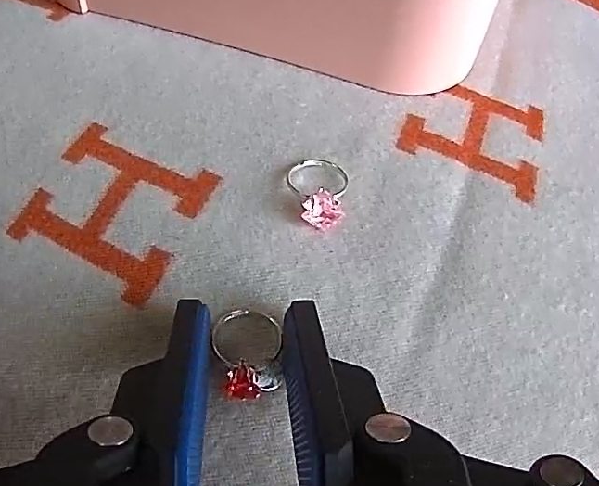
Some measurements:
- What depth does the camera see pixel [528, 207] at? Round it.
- about 6 inches
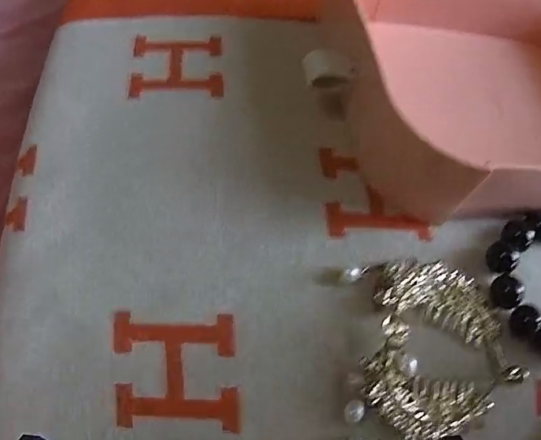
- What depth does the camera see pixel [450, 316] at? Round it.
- about 7 inches
